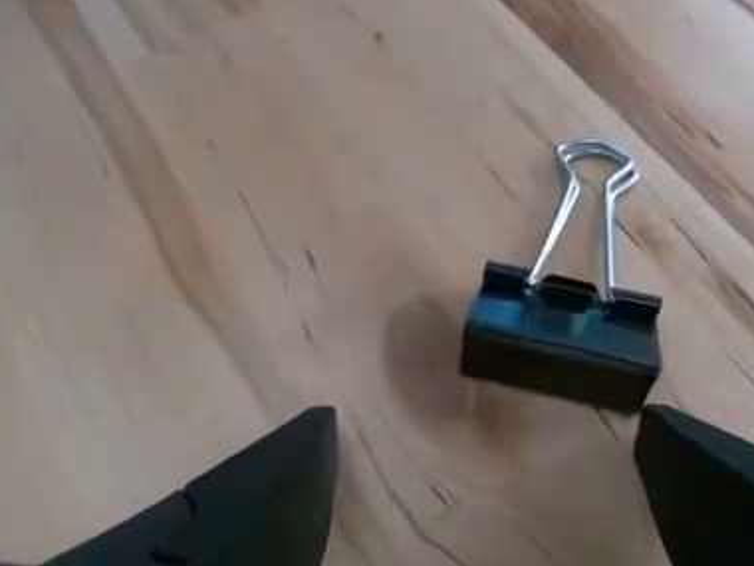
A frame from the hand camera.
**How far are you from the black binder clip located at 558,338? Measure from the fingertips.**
About 0.8 in

